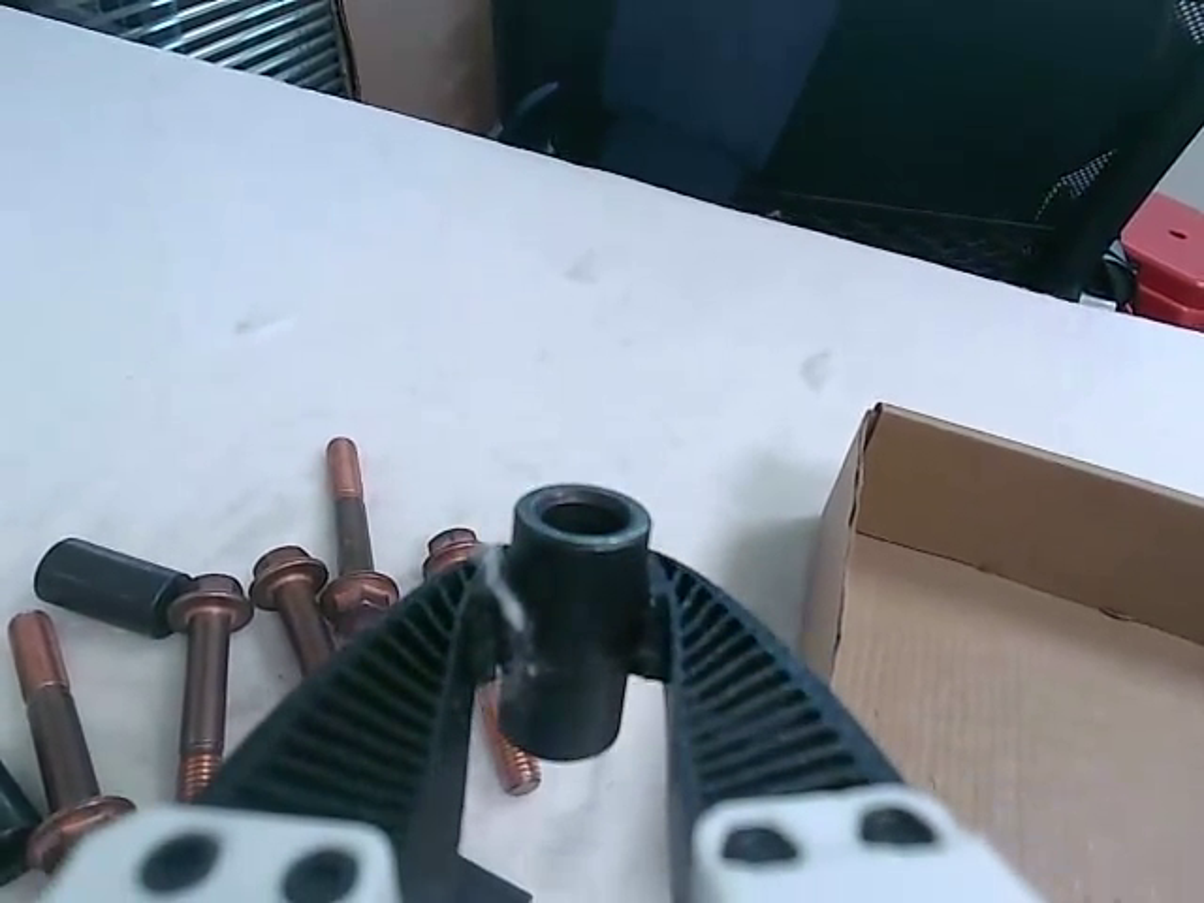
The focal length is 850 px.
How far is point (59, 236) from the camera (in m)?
0.36
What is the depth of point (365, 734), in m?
0.09
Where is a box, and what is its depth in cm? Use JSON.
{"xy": [1016, 642], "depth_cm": 25.9}
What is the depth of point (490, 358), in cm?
33.3
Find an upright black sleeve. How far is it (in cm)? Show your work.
Position in the image: (569, 631)
Endpoints: (572, 484), (572, 760)
Span in pixels = 760 − 484 = 276 px
Physical span ≈ 4.1 cm
Depth = focal length × physical span ÷ span in pixels = 850 × 4.1 ÷ 276 = 12.6 cm
